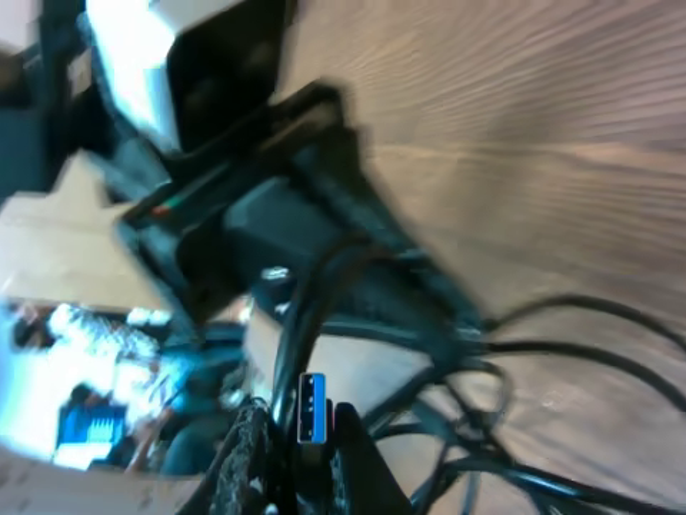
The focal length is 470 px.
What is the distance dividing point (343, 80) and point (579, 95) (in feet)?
1.342

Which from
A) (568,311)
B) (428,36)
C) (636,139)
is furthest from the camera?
(428,36)

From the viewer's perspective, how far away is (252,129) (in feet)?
0.516

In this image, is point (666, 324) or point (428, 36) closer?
point (666, 324)

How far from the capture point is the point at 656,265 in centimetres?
24.8

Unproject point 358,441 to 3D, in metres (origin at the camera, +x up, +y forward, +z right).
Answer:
(-0.029, 0.074, 0.002)

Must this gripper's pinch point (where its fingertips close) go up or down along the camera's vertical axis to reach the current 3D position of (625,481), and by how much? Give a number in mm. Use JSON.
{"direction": "down", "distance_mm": 82}

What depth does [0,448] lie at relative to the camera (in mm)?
316

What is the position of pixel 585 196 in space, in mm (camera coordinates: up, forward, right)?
(37, 289, 147)

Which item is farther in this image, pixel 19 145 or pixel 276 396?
pixel 19 145

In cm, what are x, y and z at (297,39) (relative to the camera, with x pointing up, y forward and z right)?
(42.2, 88.8, -8.8)

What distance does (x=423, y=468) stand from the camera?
39.6cm

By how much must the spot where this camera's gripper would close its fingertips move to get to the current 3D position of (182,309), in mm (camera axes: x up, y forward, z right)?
(16, 61, -49)

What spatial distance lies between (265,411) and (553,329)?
26.3 cm

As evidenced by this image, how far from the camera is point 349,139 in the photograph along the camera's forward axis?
156mm

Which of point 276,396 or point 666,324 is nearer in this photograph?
point 276,396

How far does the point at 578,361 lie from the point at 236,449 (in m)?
0.266

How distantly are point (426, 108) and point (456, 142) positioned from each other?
6.9cm

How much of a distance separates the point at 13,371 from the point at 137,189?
404.5cm

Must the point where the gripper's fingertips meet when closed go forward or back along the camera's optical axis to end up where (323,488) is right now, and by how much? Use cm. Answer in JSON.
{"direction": "back", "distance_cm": 2.1}

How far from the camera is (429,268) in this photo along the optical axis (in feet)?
0.466

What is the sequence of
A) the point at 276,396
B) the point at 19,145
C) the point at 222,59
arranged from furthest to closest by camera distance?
the point at 19,145 → the point at 222,59 → the point at 276,396

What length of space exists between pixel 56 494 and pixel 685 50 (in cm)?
47.3

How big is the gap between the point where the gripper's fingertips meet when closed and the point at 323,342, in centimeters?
52.5

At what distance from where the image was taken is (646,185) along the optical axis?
25.7 cm

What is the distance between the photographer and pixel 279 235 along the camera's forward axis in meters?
0.139

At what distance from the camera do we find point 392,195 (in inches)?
19.55
